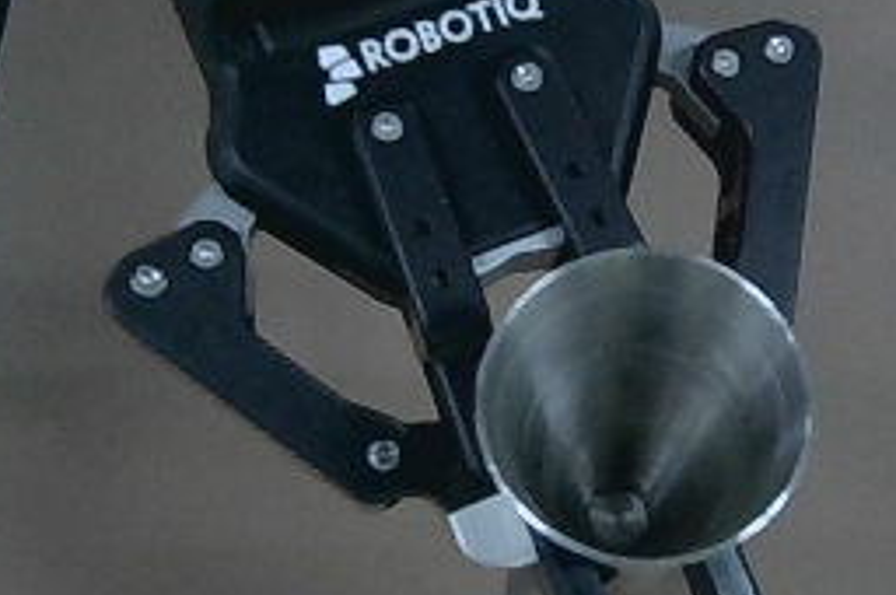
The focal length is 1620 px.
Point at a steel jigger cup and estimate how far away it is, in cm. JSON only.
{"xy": [638, 407], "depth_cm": 26.5}
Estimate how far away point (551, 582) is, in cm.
26.6
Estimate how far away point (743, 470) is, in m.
0.250
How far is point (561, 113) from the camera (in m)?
0.281
